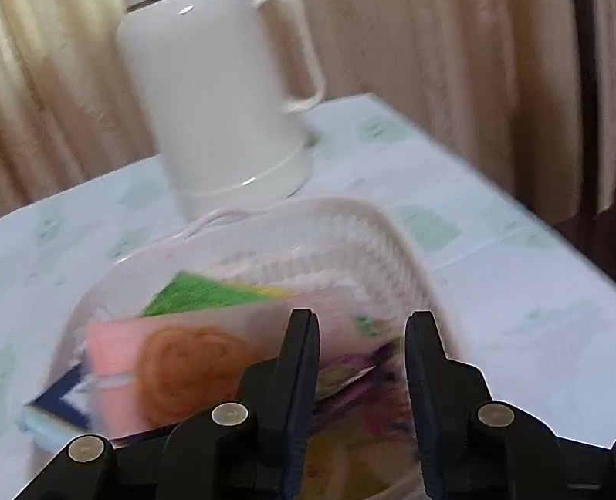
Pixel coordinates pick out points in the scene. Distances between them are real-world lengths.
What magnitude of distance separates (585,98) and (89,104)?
2.815 feet

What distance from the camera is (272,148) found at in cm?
36.9

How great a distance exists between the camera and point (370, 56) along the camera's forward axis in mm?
953

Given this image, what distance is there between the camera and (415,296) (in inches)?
7.08

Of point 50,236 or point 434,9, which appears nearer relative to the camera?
point 50,236

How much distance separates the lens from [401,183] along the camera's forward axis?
0.360m

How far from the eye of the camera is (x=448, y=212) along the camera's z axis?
1.039 feet

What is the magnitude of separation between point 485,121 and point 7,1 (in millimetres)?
1105

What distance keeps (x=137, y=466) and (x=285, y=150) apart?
325mm

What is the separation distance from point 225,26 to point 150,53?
0.195 feet

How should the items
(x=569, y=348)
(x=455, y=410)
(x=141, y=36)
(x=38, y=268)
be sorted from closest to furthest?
(x=455, y=410) < (x=569, y=348) < (x=141, y=36) < (x=38, y=268)

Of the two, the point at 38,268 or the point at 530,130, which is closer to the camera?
the point at 38,268

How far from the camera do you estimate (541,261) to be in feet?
0.831

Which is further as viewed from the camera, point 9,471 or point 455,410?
point 9,471

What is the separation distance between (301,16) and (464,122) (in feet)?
2.712

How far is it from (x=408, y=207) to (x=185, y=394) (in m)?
0.229

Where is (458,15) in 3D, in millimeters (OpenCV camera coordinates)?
(323, -507, 905)

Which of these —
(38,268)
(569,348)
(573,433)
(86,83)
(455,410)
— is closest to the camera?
(455,410)

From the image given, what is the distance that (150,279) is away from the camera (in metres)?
0.239

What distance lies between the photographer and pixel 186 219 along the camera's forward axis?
1.342 feet

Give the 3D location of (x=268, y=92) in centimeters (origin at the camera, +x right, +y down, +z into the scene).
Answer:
(-3.2, -12.0, 35.2)

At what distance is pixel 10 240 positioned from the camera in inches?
18.56

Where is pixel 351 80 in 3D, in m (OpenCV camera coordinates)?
(0.090, -0.360, 0.966)
